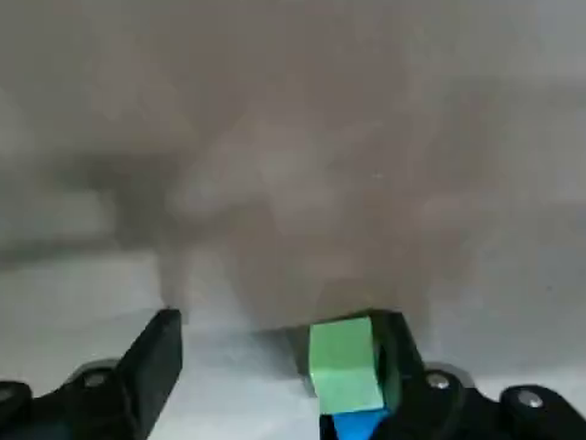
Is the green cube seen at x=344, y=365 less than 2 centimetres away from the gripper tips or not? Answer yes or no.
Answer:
No
